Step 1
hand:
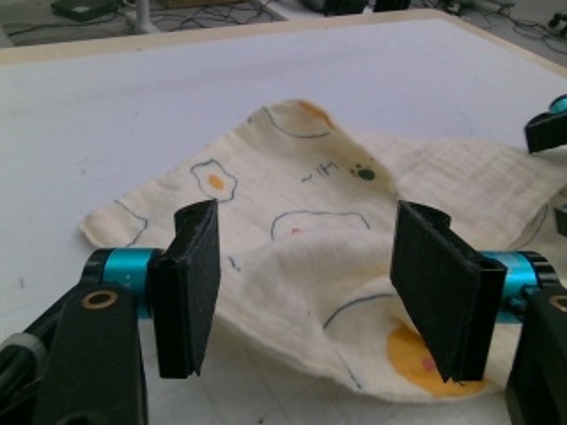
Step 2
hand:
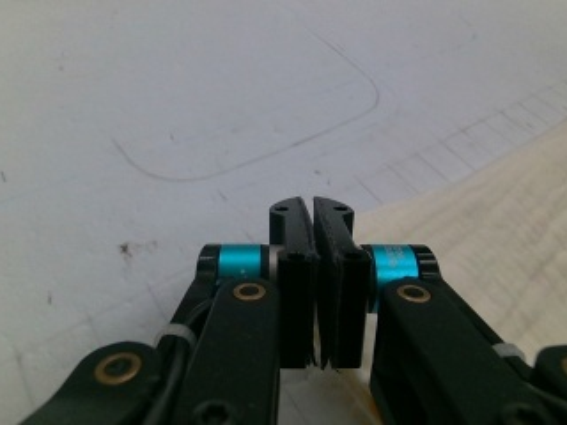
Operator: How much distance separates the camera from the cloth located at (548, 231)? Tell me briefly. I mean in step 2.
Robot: It's 17.6 cm away.
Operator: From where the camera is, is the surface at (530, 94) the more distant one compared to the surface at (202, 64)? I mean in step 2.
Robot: yes
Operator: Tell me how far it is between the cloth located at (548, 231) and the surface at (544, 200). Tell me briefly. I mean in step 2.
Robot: About 1.9 cm, straight-line.
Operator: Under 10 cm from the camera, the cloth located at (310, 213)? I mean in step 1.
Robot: no
